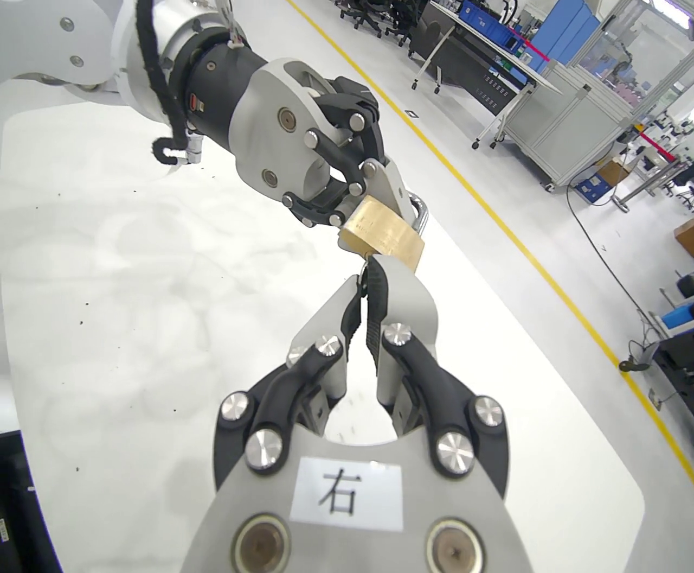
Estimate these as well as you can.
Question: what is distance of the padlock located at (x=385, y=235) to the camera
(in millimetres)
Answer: About 138 millimetres.

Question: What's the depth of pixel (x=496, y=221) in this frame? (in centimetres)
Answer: About 202.4 centimetres.

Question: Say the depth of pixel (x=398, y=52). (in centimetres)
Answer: About 346.3 centimetres.

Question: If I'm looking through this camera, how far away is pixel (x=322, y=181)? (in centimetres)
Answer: About 16.8 centimetres.

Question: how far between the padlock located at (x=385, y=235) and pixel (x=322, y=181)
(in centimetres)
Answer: About 6.3 centimetres.

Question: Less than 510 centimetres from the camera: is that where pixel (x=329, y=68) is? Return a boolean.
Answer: True

